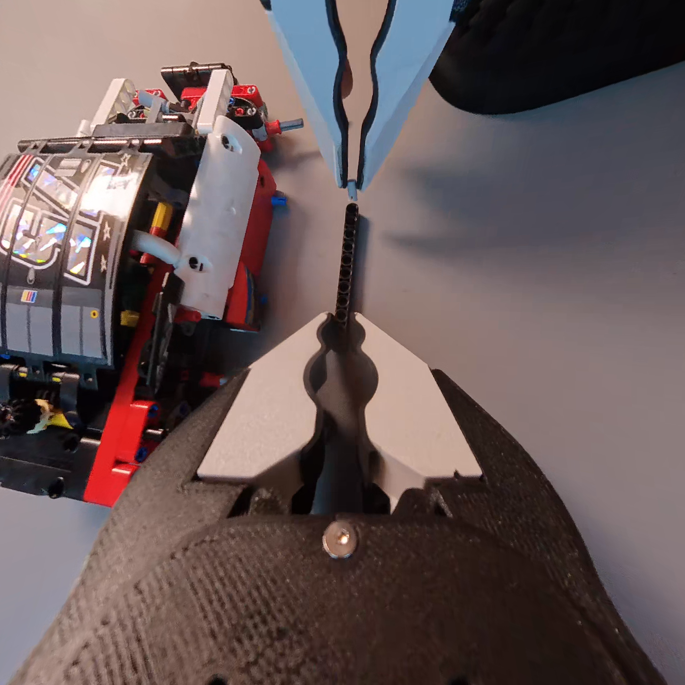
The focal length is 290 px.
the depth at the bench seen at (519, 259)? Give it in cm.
15.2
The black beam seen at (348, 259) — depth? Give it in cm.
16.2
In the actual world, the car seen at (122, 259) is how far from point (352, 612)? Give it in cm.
12.3
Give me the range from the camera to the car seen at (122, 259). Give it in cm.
10.3
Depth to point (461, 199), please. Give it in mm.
164
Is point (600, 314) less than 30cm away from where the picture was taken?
Yep.
